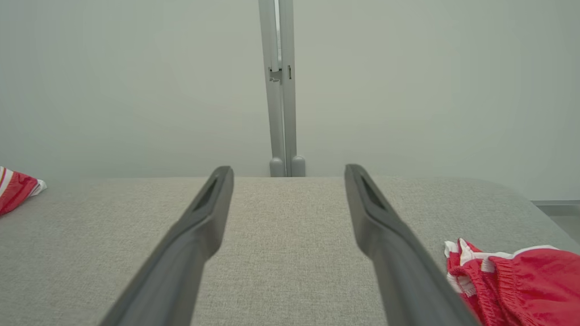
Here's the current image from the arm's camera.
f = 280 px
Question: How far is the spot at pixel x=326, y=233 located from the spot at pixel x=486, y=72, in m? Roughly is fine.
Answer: around 0.58 m

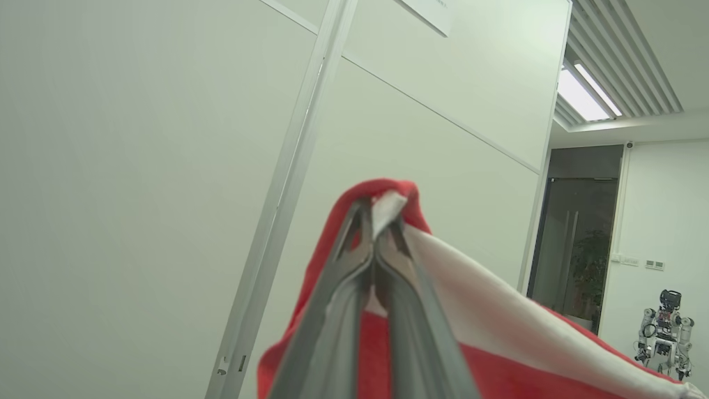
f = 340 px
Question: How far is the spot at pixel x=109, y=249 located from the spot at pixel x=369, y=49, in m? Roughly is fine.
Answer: around 0.70 m

